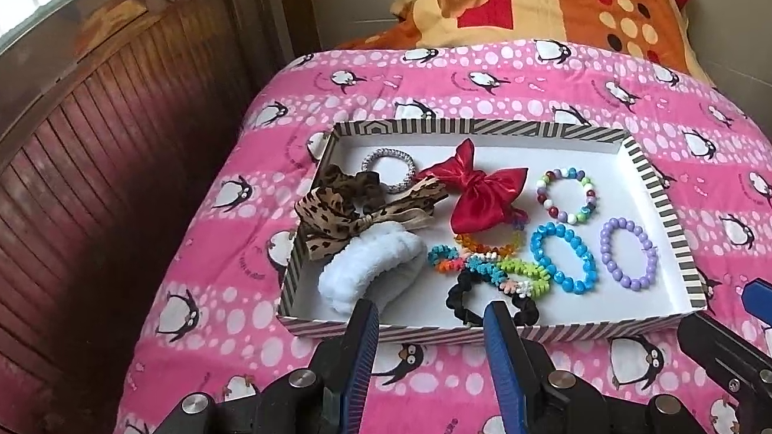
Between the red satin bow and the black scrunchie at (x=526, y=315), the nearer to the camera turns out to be the black scrunchie.
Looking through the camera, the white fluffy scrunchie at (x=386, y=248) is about 258 millimeters away.
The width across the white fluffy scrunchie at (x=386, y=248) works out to 53 millimeters.
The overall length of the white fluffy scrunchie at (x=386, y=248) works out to 81 millimeters.
